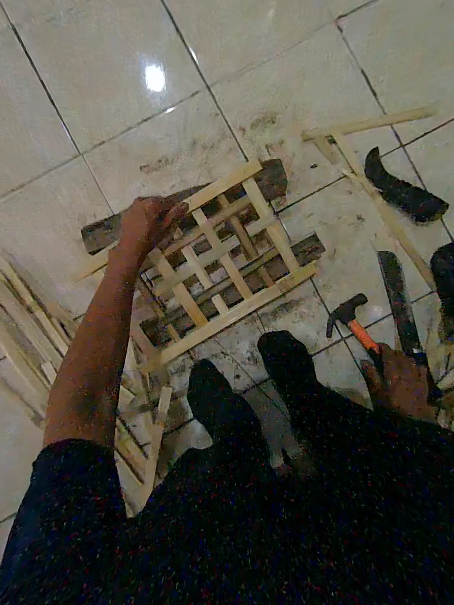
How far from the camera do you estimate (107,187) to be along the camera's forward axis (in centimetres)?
57.6

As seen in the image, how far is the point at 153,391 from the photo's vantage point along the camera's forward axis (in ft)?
1.866

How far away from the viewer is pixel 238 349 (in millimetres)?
581

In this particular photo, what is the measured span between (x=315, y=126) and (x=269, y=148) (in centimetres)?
10.5

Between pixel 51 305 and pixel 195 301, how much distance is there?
0.994 feet

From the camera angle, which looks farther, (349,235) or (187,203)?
(349,235)

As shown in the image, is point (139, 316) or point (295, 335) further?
point (295, 335)

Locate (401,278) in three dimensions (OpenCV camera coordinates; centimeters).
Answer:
(35.8, -4.9, 56.8)

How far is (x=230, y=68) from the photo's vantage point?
581 millimetres

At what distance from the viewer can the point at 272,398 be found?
1.889 ft

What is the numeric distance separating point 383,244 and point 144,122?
1.826 feet

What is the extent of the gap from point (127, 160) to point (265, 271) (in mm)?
371

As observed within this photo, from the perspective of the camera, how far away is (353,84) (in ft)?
1.876

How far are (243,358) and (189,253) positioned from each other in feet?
0.798

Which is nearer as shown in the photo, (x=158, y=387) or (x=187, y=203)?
(x=187, y=203)

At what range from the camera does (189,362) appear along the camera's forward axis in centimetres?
57.6

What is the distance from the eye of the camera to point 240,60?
582mm

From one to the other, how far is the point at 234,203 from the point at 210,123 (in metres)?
0.215

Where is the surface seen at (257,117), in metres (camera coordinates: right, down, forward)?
(0.063, -0.385, 0.577)

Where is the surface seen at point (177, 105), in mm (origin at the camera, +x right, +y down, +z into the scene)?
(-102, -408, 572)

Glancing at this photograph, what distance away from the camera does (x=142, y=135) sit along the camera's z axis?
1.884 feet
